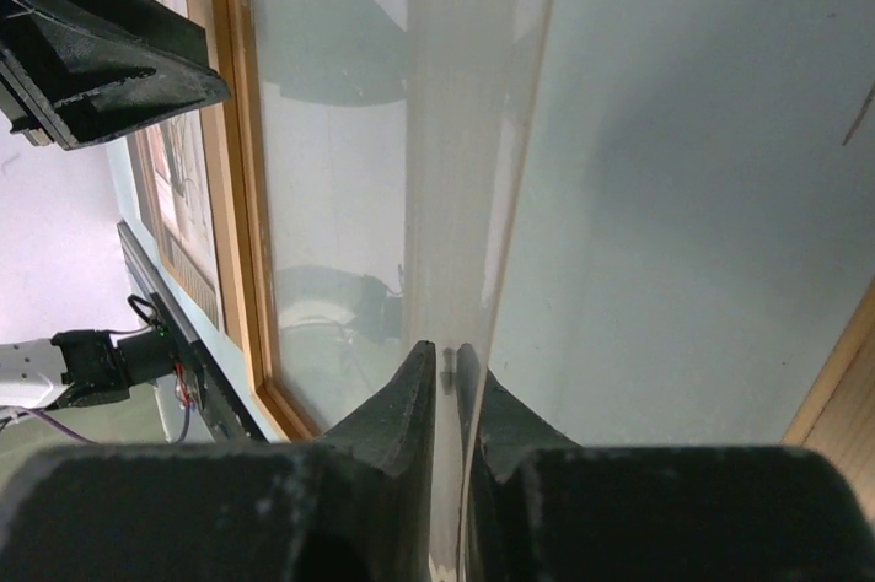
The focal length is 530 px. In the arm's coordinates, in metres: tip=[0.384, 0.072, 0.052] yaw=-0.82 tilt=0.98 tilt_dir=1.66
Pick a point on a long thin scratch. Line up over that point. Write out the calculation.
Long thin scratch: pixel (855, 124)
Spot straight below the gripper: (537, 314)
Error right in the image ≈ 0.074 m
Error up in the image ≈ 0.063 m
Image right, in the arm's axes = (cos(yaw), sin(yaw)) = (cos(-0.82), sin(-0.82)) = (0.682, -0.731)
Image up, in the arm's axes = (-sin(yaw), cos(yaw)) = (0.731, 0.682)
Move = error right × image right + error up × image up = 0.074 × (0.682, -0.731) + 0.063 × (0.731, 0.682) = (0.097, -0.011) m
New position = tip + move = (0.384, 0.072) + (0.097, -0.011) = (0.481, 0.061) m
Distance to move = √(0.097² + (-0.011)²) = 0.098 m
Lined up to begin with (within 0.02 m)? 0.098 ≥ 0.02, so no
